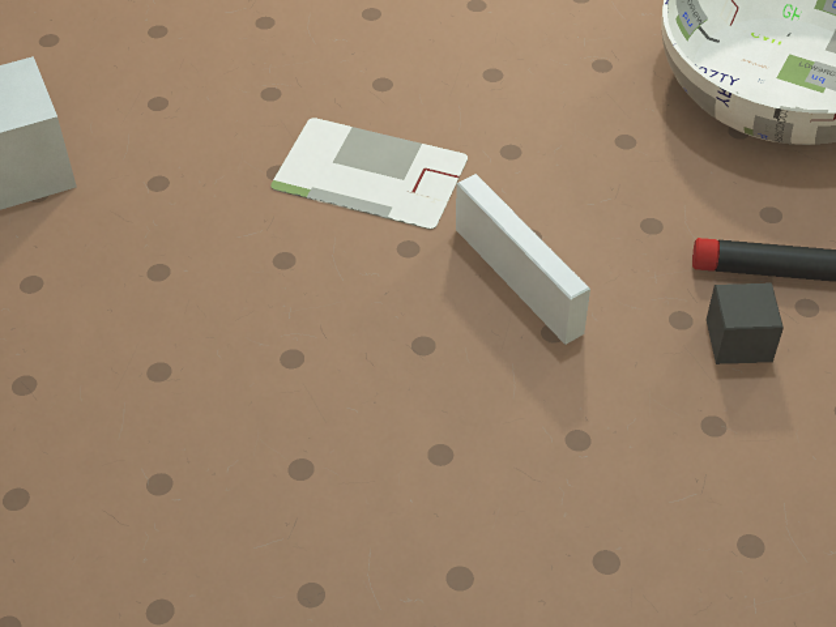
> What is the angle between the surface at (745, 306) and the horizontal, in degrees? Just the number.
0
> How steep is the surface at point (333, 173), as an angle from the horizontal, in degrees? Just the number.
0
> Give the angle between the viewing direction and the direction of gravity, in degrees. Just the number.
39
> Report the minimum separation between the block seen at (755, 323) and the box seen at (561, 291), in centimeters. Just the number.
5.6
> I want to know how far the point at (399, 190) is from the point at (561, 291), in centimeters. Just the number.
12.0
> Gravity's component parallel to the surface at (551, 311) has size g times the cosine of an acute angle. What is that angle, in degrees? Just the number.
0
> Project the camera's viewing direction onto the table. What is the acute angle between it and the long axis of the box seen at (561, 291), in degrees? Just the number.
34
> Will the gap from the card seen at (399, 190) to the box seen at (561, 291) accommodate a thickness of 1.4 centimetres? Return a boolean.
False
